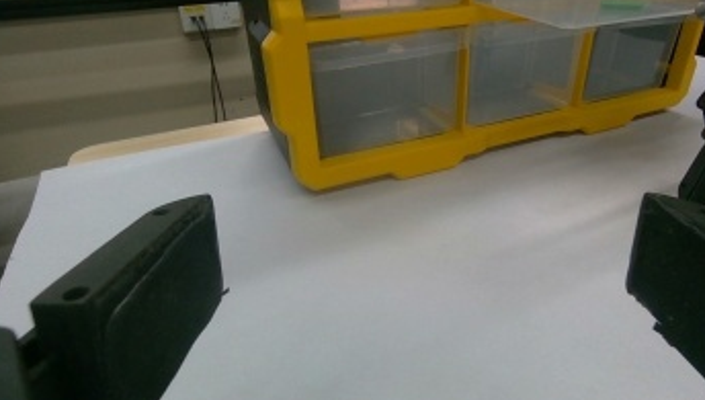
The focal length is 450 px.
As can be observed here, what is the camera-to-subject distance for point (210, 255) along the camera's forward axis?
9.4cm

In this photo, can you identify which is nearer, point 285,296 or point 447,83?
point 285,296

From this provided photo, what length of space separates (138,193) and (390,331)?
0.23m

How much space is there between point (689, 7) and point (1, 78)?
1.65 meters

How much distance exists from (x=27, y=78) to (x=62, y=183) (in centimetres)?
128.3

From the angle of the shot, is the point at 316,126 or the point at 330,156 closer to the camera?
the point at 316,126

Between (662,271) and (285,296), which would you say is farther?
(285,296)

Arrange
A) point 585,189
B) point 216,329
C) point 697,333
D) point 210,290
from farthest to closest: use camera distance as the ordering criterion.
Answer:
point 585,189
point 216,329
point 210,290
point 697,333

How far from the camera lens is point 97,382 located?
64mm

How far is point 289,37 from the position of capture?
0.26 m

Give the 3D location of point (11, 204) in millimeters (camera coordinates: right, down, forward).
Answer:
(-1157, 13, 1575)

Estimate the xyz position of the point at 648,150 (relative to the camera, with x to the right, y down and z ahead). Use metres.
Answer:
(0.251, -0.042, 0.359)

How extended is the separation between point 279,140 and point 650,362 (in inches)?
11.04

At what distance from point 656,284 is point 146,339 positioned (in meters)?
0.09

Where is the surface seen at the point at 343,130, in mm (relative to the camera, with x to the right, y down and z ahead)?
(-6, -49, 315)

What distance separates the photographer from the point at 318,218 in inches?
11.90

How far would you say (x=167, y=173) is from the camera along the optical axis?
1.207ft

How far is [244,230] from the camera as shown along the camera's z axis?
0.29m

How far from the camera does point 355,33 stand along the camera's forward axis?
27.5 cm

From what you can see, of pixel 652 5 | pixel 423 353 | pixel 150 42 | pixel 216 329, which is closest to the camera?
pixel 423 353

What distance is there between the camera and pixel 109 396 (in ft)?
0.21

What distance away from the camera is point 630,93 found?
0.40 metres

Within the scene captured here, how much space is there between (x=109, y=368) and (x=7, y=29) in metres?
1.61
